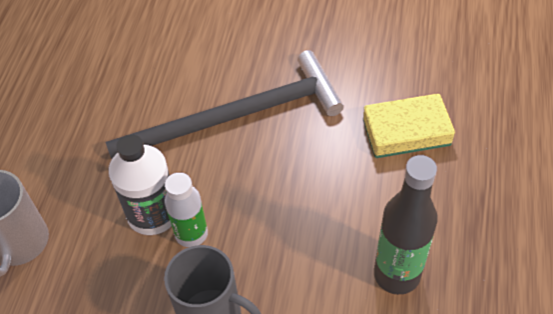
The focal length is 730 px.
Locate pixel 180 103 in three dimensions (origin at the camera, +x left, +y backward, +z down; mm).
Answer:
(140, -1072, -77)

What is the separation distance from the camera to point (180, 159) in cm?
101.3

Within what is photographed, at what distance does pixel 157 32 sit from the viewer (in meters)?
1.157

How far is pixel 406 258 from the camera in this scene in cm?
80.4

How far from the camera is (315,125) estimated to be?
1.040m

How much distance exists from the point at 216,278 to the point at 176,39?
1.441 ft

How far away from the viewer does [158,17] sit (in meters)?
1.177

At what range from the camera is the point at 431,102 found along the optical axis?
40.06 inches

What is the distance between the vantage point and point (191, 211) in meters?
0.869

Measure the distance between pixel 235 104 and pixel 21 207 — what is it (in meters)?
0.321

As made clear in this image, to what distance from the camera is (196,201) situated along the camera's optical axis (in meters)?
0.870

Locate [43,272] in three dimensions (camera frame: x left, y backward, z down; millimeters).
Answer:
(289, -920, 144)

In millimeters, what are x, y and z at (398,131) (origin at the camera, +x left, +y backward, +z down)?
(-168, -990, -35)

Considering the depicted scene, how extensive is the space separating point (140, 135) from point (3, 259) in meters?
0.237

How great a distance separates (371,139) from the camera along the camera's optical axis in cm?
100.2
